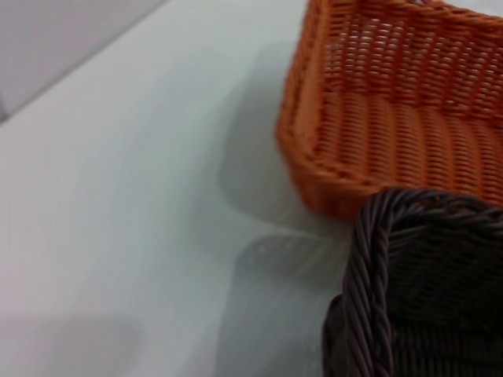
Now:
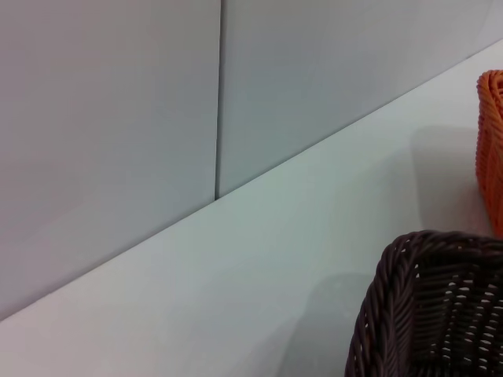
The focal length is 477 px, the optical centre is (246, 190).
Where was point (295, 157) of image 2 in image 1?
[97, 56]
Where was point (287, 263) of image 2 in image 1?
[98, 174]
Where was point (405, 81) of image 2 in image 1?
out of view
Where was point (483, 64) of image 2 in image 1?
out of view
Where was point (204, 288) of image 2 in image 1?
[10, 218]
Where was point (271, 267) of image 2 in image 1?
[81, 181]
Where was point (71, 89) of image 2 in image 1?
out of view
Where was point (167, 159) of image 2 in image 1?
out of view
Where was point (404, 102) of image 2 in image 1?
out of view
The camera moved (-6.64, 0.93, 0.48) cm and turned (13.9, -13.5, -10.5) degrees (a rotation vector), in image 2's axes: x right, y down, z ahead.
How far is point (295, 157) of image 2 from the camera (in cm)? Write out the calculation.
Match in image 1: (97, 56)
Lens distortion: small
Corrected for the turn = (97, 56) rotated by (-13.9, 13.5, 10.5) degrees = (232, 165)
Shift in x = 232 - 295 = -63 px
Pixels from centre = 232 - 246 = -14 px
Depth = (focal length * move right - pixels from centre * move ahead) / shift = (477 * (-6.64) - (-14) * 0.48) / (-63) = (-3167.28 - (-6.72)) / (-63) = -3160.56 / (-63) = 50.2 cm
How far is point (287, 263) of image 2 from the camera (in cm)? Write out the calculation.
Match in image 1: (98, 174)
Lens distortion: small
Corrected for the turn = (98, 174) rotated by (-13.9, 13.5, 10.5) degrees = (208, 273)
Shift in x = 208 - 287 = -79 px
Pixels from centre = 208 - 246 = -38 px
Depth = (focal length * move right - pixels from centre * move ahead) / shift = (477 * (-6.64) - (-38) * 0.48) / (-79) = (-3167.28 - (-18.24)) / (-79) = -3149.04 / (-79) = 39.9 cm
